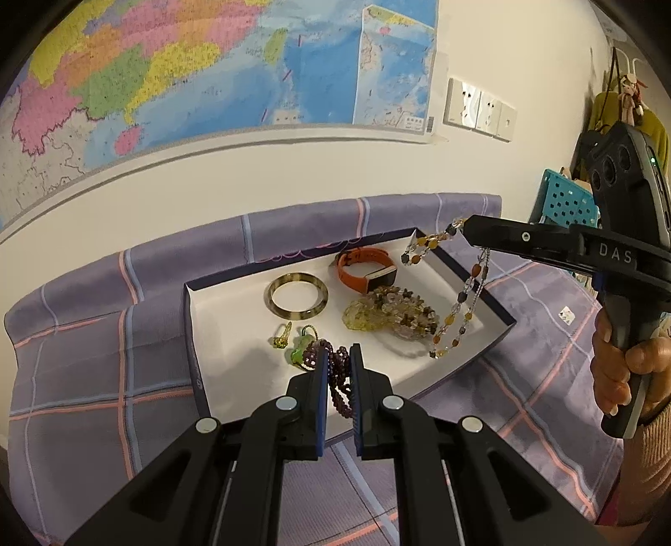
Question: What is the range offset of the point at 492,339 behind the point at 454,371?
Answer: 0.060 m

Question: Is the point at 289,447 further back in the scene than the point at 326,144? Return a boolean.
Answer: false

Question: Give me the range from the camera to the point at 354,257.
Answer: 0.309 m

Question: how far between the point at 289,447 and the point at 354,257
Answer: 0.260 m

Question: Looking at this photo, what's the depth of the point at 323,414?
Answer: 0.079 m

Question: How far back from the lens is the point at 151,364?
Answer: 0.189 m

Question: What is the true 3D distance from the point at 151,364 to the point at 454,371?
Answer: 0.269 m

